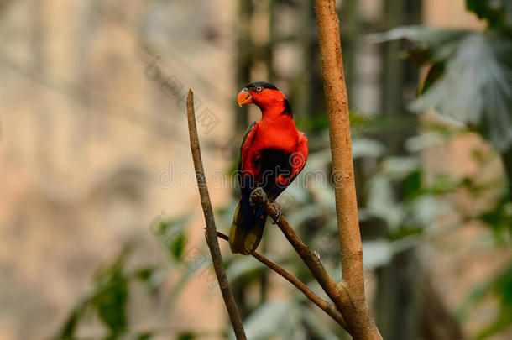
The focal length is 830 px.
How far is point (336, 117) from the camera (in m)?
1.150
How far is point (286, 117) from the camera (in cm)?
128.4
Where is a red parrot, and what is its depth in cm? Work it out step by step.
Pixel: (264, 160)
Endpoints: (246, 254), (278, 90)
Apparent span = √((278 - 246)² + (254 - 90)²) = 167 px
Real span ≈ 26.4 cm
Distance from the camera = focal length · real span / apparent span = 830 · 26.4 / 167 = 131.2 cm
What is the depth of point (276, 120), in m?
1.291
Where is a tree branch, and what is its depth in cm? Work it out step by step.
Pixel: (297, 284)
Endpoints: (216, 232), (346, 324)
Apparent span = √((346 - 216)² + (324 - 232)²) = 159 px
Real span ≈ 23.3 cm
Distance from the camera = focal length · real span / apparent span = 830 · 23.3 / 159 = 121.6 cm
